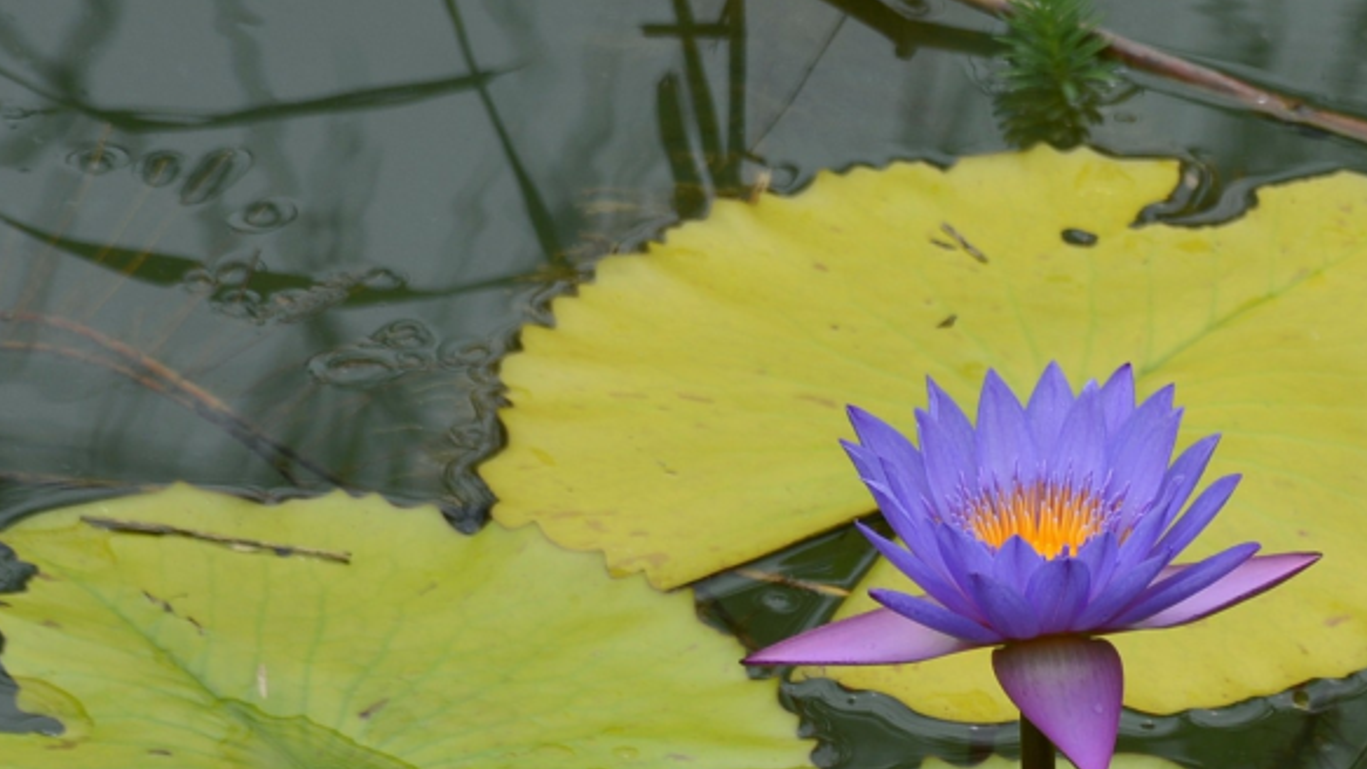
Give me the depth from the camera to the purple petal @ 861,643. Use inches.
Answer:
19.0
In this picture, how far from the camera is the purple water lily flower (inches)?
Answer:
20.1
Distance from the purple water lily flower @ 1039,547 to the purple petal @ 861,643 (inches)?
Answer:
1.9
